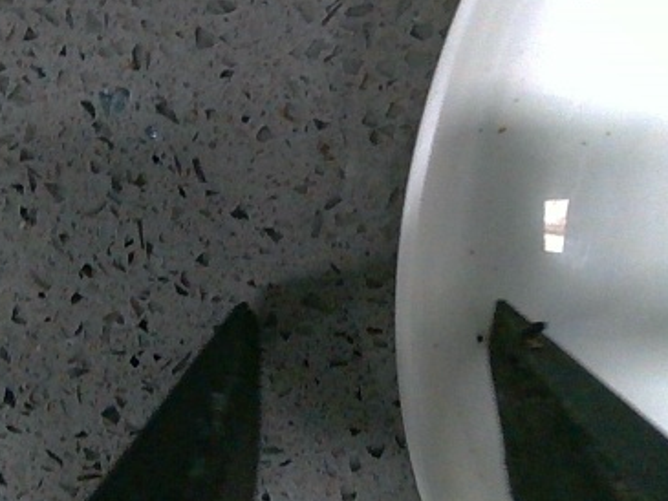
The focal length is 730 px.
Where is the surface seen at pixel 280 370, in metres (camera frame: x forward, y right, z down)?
(0.103, -0.008, 0.017)

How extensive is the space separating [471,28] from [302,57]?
2.3cm

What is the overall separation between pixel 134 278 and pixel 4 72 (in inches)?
1.22

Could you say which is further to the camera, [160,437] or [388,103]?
[388,103]

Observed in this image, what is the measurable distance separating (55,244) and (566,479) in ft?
0.220

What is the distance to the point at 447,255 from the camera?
0.327 feet

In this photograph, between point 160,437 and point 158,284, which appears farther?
point 158,284

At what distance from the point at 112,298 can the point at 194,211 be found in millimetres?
16

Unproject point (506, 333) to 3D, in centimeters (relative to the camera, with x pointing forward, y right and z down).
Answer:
(9.7, 2.2, 1.1)

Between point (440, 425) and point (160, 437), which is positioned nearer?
point (160, 437)

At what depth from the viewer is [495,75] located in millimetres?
91

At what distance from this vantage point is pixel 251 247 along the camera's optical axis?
0.097 meters

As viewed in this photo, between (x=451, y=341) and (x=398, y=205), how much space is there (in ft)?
0.067

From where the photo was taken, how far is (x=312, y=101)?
93 millimetres

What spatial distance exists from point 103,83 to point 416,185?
0.134ft

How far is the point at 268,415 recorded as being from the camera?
0.105 meters

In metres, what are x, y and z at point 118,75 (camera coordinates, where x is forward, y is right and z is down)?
(0.089, -0.027, -0.022)

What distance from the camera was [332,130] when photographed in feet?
0.310

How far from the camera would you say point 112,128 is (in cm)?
9.1

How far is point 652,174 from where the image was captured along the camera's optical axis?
0.100 metres

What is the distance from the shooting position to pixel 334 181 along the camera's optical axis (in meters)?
0.096
